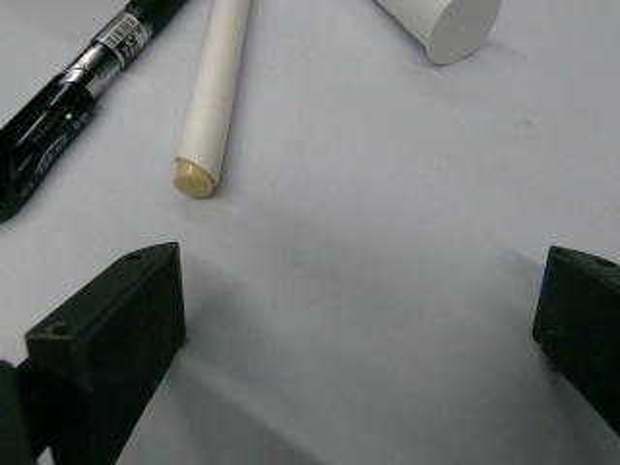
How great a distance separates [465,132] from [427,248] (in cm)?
4.3

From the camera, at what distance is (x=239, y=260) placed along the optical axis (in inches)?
4.30

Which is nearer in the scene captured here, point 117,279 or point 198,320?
point 117,279

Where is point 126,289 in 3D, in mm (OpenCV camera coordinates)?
(-29, 9, 67)

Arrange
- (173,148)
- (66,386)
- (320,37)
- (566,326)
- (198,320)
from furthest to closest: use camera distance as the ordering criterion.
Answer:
(320,37)
(173,148)
(198,320)
(566,326)
(66,386)

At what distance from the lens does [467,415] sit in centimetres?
9.1

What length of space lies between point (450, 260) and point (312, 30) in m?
0.099

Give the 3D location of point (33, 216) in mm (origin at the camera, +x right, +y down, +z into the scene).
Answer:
(-76, -5, 116)

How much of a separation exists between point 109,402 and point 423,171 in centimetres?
9.7

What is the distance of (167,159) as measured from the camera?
125 mm

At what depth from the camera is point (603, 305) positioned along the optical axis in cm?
6.6

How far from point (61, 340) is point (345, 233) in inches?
2.88

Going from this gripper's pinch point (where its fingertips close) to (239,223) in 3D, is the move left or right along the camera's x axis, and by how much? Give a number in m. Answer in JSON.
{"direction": "left", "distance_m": 0.030}

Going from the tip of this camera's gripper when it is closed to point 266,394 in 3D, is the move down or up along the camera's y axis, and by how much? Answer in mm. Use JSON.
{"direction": "down", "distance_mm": 29}

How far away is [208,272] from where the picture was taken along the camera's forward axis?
4.24 inches

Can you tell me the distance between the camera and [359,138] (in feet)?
0.421

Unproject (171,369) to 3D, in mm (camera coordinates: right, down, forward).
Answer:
(-32, 31, 96)

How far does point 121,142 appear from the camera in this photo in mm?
129

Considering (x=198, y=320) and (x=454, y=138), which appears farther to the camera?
(x=454, y=138)

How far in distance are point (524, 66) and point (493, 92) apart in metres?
0.018

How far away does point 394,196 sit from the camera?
0.388 ft

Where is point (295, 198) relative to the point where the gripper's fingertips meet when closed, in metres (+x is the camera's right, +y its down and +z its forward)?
(-0.015, -0.016, 0.006)

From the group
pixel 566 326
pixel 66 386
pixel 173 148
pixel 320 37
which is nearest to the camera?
pixel 66 386

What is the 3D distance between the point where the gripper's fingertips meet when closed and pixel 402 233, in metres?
0.015

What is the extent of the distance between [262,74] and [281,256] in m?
0.068

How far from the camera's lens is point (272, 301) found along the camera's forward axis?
0.104 meters

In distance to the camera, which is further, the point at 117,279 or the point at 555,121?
the point at 555,121
